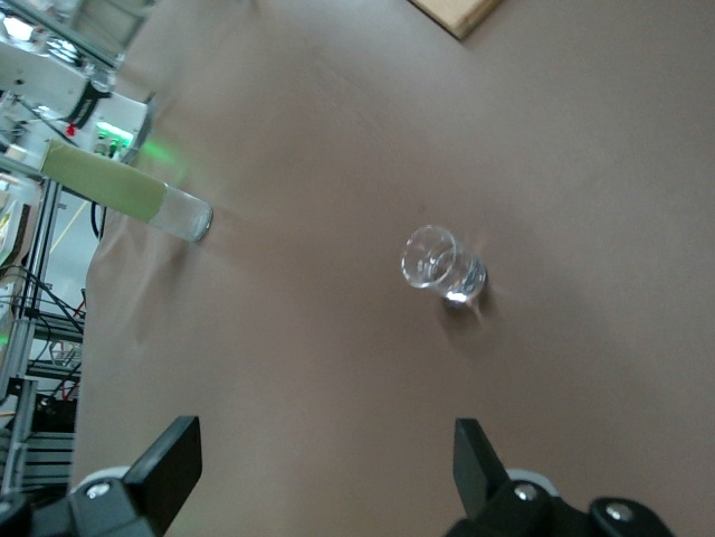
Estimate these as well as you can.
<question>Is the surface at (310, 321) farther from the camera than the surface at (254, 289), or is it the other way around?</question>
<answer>the surface at (254, 289)</answer>
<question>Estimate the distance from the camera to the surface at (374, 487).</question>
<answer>0.363 m</answer>
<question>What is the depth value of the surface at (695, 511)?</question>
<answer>0.233 m</answer>
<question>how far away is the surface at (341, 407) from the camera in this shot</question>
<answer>0.413 m</answer>
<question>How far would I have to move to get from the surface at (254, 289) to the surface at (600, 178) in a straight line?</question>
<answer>0.415 m</answer>
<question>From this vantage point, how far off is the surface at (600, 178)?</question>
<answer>0.322 m</answer>
